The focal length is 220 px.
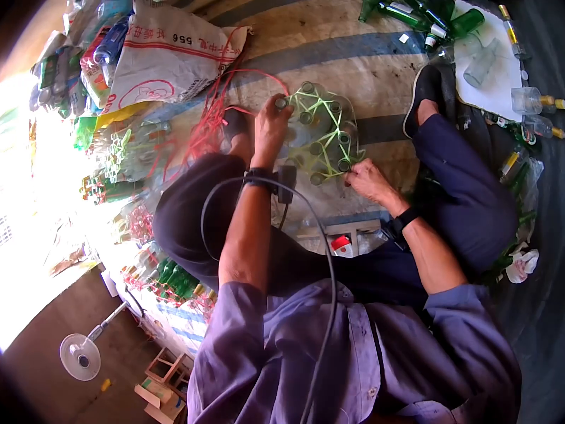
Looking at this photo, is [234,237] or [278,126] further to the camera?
[278,126]

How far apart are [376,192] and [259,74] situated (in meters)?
0.57

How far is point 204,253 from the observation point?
13.75 inches

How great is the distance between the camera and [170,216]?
336mm

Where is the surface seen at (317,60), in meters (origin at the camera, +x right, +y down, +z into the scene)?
(0.099, -0.480, 0.562)

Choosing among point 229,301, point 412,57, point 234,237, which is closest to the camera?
point 229,301

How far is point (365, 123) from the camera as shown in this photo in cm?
61.7

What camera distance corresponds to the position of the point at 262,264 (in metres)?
0.34

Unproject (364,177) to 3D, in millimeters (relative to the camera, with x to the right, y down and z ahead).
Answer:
(152, -65, 384)

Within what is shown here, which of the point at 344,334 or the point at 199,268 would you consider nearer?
the point at 344,334

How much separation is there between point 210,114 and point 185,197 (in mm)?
494

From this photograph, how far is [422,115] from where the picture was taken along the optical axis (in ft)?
1.57

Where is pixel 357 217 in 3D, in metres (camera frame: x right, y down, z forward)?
(0.261, 0.020, 0.730)

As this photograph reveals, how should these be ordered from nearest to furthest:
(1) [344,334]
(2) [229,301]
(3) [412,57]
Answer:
(1) [344,334] → (2) [229,301] → (3) [412,57]

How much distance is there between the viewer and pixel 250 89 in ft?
2.19

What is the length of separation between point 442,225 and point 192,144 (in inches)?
32.55

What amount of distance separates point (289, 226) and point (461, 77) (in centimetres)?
82.4

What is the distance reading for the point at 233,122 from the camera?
0.69 metres

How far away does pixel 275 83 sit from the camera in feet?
2.08

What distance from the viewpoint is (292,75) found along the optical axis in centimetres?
61.1

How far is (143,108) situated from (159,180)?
366mm

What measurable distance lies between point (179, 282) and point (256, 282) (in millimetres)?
716

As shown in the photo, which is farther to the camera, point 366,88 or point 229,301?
point 366,88
